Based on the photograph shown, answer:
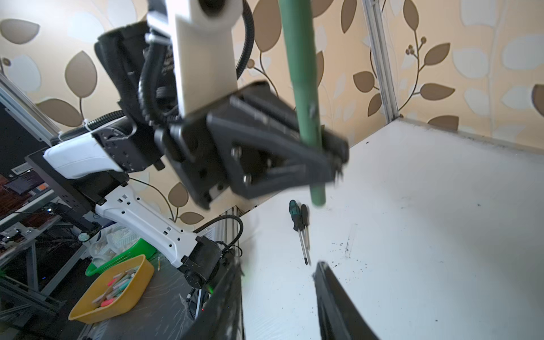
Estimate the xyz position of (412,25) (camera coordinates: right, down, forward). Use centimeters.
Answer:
(38.0, -37.1, 54.0)

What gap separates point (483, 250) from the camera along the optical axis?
0.318m

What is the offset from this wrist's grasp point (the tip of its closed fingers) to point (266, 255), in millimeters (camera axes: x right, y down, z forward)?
(-32, 181, 425)

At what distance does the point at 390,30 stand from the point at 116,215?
0.876m

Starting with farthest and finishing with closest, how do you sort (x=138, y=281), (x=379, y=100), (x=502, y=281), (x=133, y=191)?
1. (x=379, y=100)
2. (x=138, y=281)
3. (x=133, y=191)
4. (x=502, y=281)

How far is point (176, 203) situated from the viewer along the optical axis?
2.371ft

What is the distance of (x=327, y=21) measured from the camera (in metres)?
0.621

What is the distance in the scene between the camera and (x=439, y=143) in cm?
54.0

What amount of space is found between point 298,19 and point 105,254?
104.4 centimetres

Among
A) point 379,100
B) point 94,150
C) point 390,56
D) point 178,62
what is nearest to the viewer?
point 178,62

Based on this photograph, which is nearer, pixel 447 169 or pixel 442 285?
pixel 442 285

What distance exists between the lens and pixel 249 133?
0.359ft

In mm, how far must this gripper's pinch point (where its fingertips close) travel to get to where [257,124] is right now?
75

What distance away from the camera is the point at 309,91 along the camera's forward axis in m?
0.087

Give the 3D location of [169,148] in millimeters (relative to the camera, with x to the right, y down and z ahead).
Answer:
(-69, -9, 120)

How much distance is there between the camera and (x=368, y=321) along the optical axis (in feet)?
1.025

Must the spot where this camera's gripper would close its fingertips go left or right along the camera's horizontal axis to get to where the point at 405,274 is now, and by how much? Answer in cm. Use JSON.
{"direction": "right", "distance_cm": 22.8}

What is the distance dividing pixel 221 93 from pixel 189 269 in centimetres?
39.0

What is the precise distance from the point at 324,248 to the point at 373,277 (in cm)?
11.8

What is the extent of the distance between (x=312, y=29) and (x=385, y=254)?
1.403 ft

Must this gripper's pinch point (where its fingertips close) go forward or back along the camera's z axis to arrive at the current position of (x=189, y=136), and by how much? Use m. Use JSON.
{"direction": "forward", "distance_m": 0.022}

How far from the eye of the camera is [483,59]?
1.411ft

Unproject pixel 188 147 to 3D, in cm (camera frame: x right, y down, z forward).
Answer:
(-5.5, -1.0, 11.7)

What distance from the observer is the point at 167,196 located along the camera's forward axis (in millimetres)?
703

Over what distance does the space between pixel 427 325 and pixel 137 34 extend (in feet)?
1.572

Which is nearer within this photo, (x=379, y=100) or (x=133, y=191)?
(x=133, y=191)

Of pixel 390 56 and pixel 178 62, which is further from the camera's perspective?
pixel 390 56
